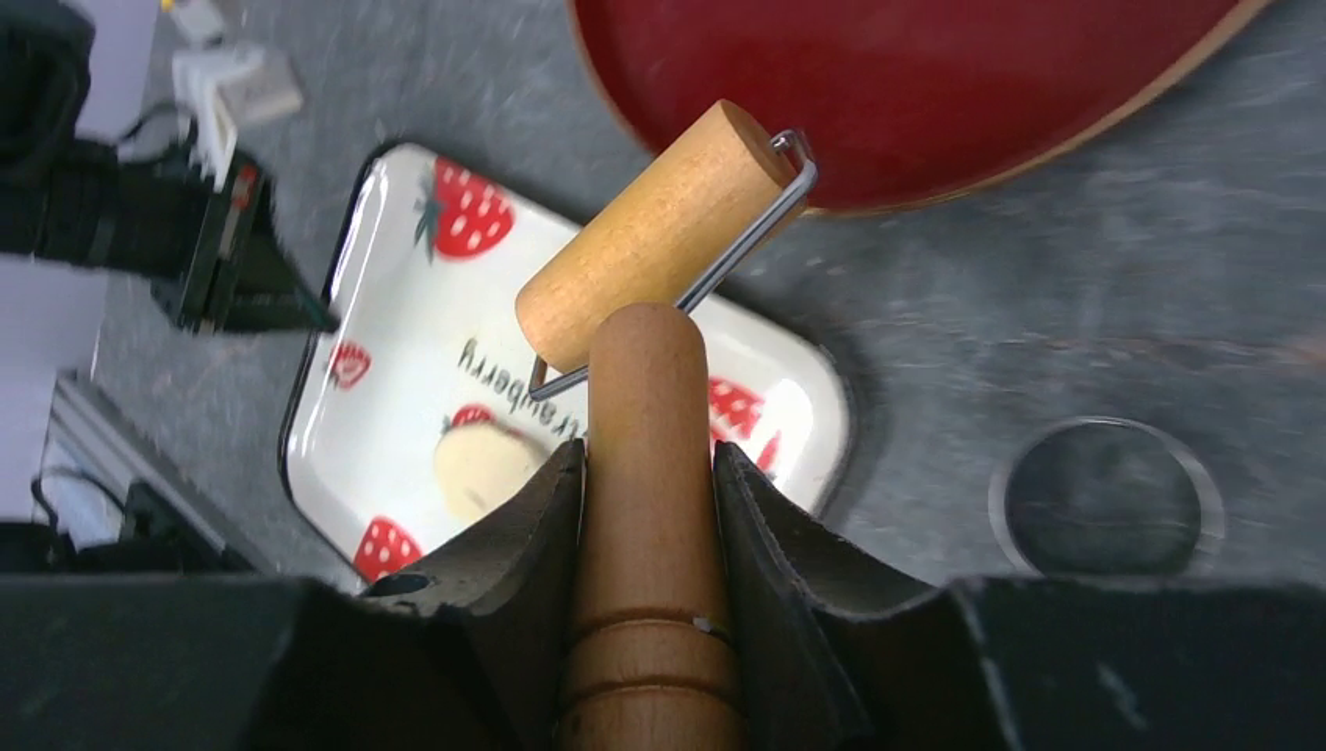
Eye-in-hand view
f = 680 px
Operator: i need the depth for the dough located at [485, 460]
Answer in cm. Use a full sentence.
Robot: The dough located at [485, 460] appears at a camera distance of 39.3 cm.
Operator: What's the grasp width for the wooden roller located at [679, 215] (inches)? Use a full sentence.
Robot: The wooden roller located at [679, 215] is approximately 1.3 in in width.
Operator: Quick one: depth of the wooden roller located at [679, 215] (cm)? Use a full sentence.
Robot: From the viewpoint of this photo, the wooden roller located at [679, 215] is 18.4 cm away.
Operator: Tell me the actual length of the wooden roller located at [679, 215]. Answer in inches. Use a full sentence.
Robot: The estimated length of the wooden roller located at [679, 215] is 3.7 in.
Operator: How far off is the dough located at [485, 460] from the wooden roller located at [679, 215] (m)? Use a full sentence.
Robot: In the real scene, the wooden roller located at [679, 215] and the dough located at [485, 460] are separated by 0.252 m, point to point.
